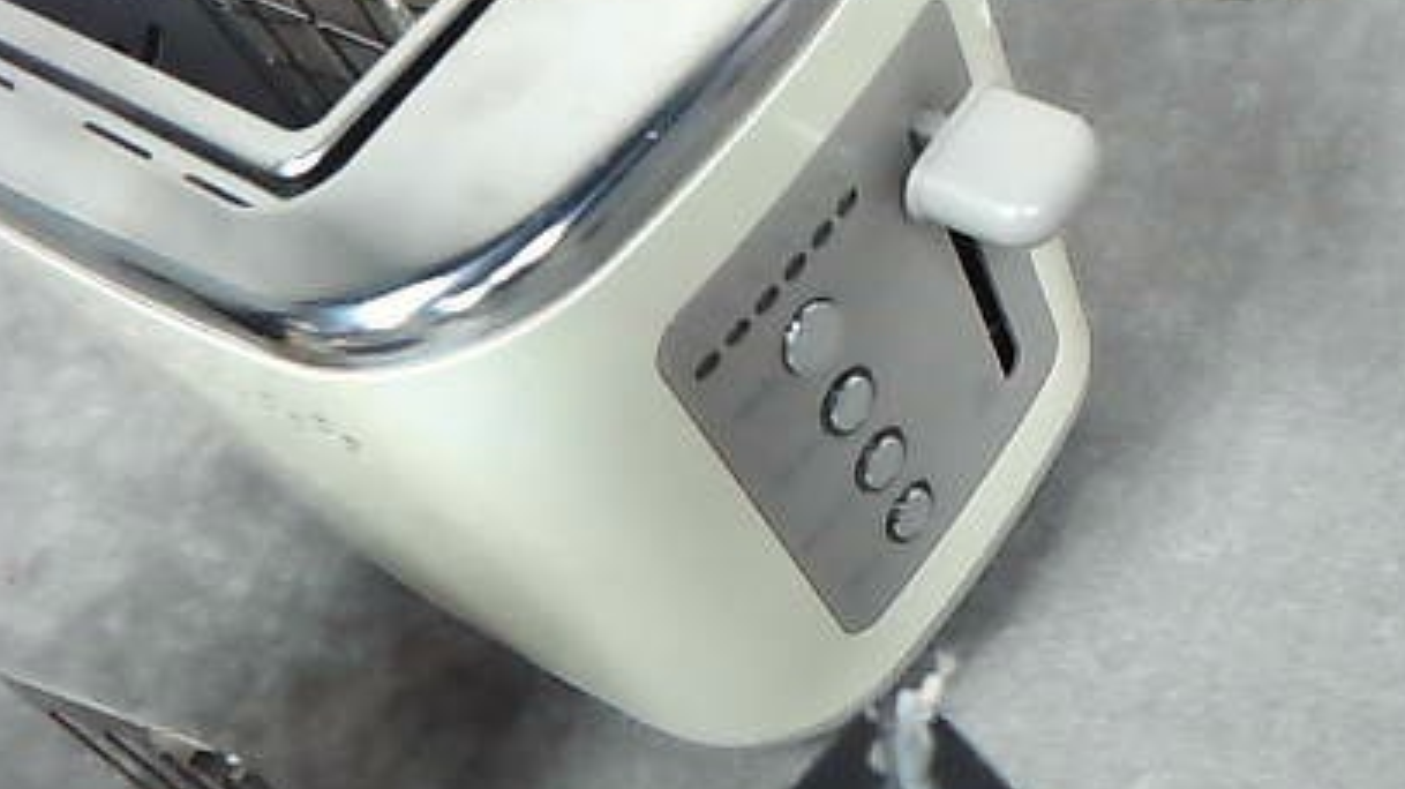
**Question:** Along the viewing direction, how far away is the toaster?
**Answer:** approximately 0.240 metres

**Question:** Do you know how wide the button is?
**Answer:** approximately 0.029 metres

